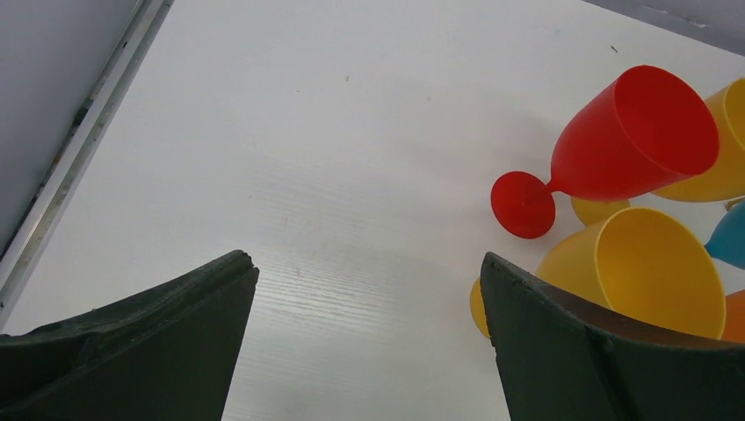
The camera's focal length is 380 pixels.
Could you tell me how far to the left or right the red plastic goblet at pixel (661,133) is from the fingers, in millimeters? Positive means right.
216
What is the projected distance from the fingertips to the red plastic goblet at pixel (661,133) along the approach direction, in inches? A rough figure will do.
6
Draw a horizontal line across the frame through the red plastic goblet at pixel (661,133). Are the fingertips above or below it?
below
